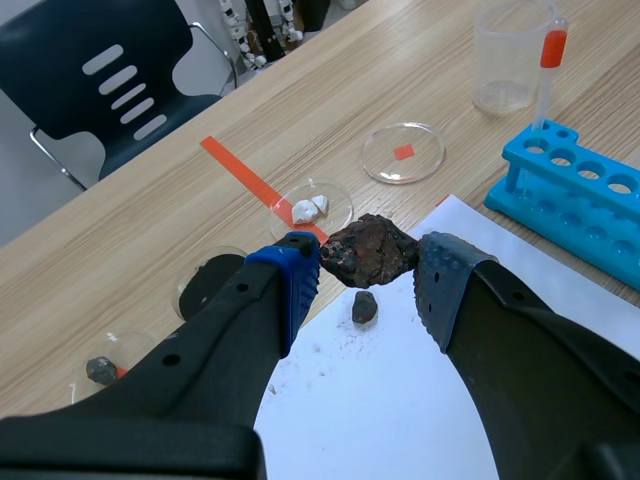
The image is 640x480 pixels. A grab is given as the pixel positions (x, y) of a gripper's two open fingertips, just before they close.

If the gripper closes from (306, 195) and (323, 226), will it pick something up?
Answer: Yes

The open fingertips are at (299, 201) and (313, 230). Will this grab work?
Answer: Yes

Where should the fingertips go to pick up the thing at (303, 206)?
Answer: [[287, 232], [334, 191]]

